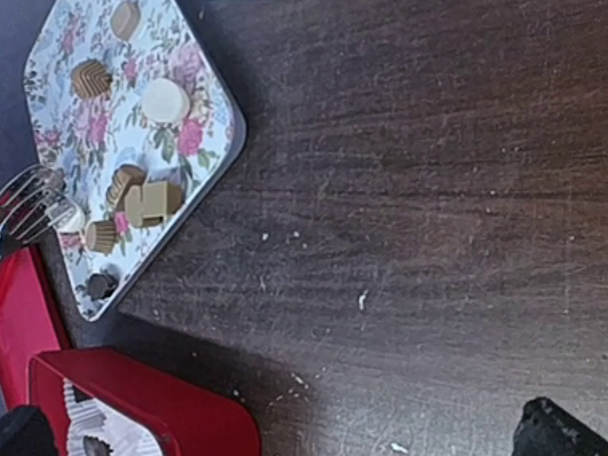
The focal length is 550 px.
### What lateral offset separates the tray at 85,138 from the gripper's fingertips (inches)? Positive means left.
6.2

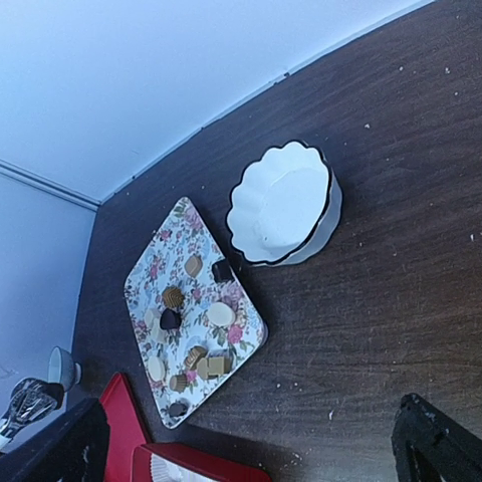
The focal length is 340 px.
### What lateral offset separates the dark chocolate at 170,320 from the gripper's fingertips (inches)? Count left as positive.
4.1

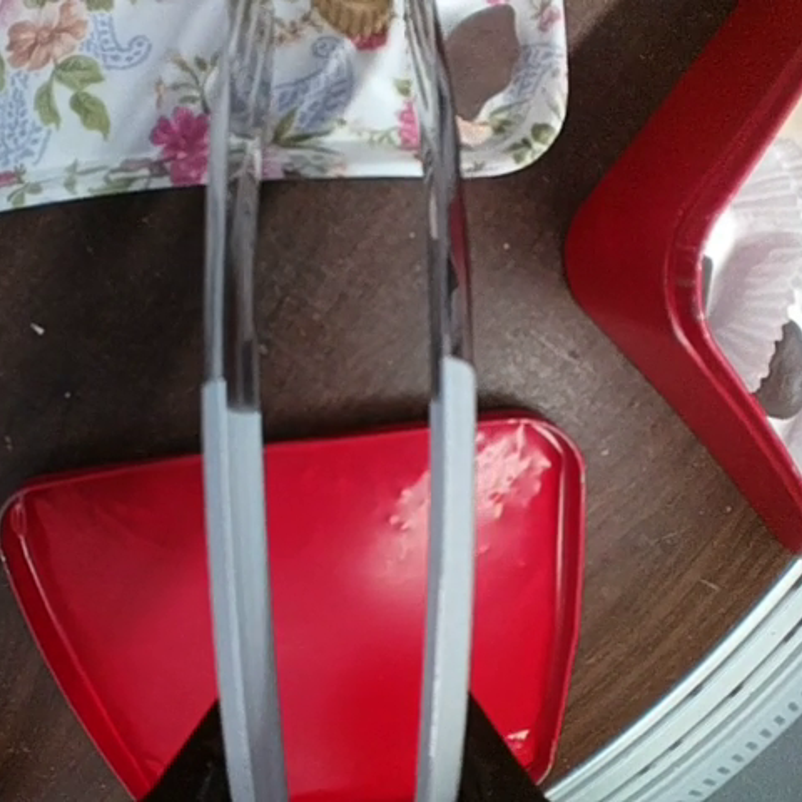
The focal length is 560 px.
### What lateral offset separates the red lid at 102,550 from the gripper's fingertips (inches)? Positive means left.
3.1

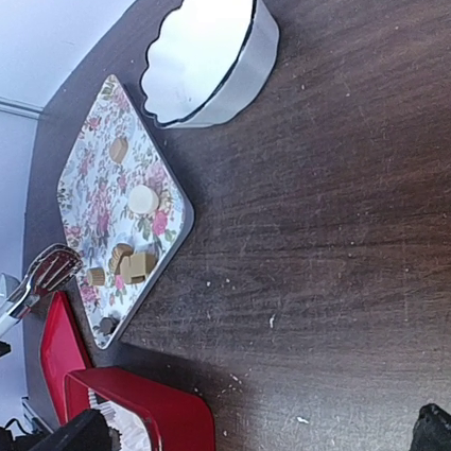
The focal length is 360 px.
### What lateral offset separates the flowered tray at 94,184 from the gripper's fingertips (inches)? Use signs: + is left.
8.3

